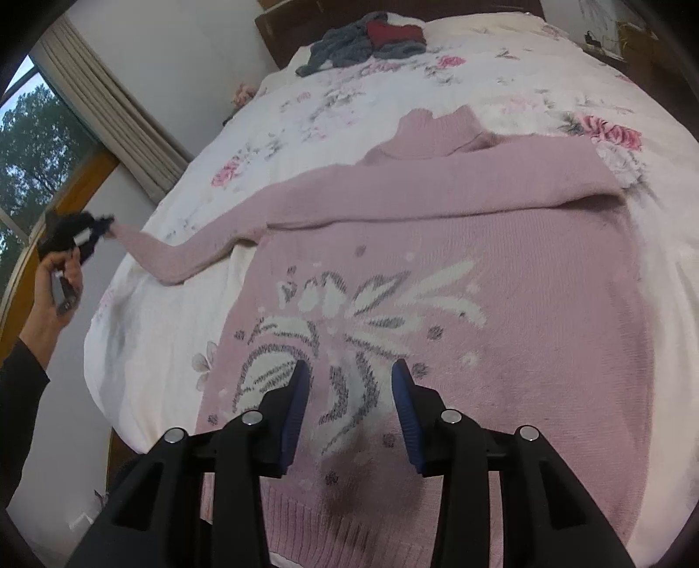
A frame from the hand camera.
**Question:** What's nearer the camera in this picture, the floral bedspread at pixel [306, 109] or the pink sweater at pixel [458, 305]?
**Answer:** the pink sweater

**Question:** Do you think the point at [486, 344] or the point at [131, 197] is closer to the camera?
**Answer:** the point at [486, 344]

**Question:** If I drew a straight line from the floral bedspread at pixel [306, 109] to the point at [486, 344], how long would it be?
**Answer:** approx. 80.6 cm

**Question:** Next, the distance between the point at [324, 481] and the pink sweater at pixel [458, 305].
**Answer:** approx. 17.0 cm

